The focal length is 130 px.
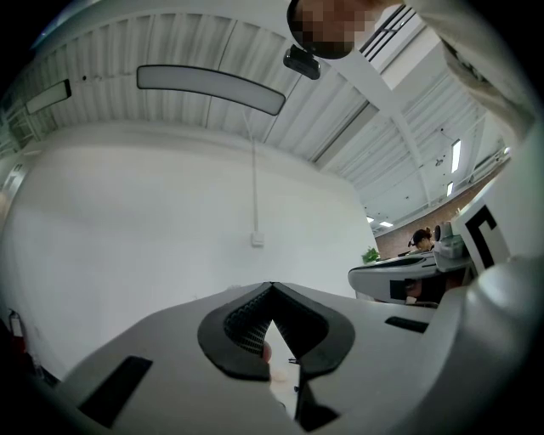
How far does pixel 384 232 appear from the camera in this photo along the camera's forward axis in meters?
5.152

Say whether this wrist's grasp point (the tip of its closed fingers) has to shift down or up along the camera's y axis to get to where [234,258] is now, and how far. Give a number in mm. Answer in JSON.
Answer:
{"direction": "down", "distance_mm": 204}

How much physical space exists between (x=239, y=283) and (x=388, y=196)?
408.8 cm

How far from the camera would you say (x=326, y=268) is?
3.461ft

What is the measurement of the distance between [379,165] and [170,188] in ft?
9.865

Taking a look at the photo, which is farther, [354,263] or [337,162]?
[337,162]

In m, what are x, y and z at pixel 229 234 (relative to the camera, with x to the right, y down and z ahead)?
(-0.291, 0.108, 0.826)

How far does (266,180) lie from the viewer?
120.8 centimetres

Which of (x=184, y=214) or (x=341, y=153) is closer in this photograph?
(x=184, y=214)

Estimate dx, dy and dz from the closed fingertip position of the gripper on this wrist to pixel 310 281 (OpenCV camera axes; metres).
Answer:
(0.291, 0.449, 0.819)

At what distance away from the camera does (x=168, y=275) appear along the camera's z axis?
22.01 inches

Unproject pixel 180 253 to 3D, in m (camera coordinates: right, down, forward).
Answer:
(-0.535, 0.208, 0.640)

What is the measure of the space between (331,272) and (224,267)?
0.920 m

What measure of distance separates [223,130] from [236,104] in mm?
350

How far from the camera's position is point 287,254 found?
3.126 ft

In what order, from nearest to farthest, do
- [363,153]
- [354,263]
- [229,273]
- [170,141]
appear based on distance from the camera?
[229,273] → [170,141] → [354,263] → [363,153]

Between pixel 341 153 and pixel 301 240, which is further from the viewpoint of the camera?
pixel 341 153

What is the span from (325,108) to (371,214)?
403.3 centimetres

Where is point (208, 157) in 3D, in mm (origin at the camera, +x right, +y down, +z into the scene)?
(-578, -548, 1029)

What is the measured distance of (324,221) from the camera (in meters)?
1.323

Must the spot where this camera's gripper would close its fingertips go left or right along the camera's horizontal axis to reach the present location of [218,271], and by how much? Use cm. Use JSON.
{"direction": "left", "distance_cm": 33.1}

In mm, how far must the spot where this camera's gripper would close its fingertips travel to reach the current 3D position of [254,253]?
768

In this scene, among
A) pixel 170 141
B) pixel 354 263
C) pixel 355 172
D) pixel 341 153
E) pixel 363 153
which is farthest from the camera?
pixel 355 172

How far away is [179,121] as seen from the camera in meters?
1.070

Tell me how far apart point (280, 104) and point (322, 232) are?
1209mm

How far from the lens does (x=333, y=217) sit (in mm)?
1442

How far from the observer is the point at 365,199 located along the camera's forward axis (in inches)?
114.63
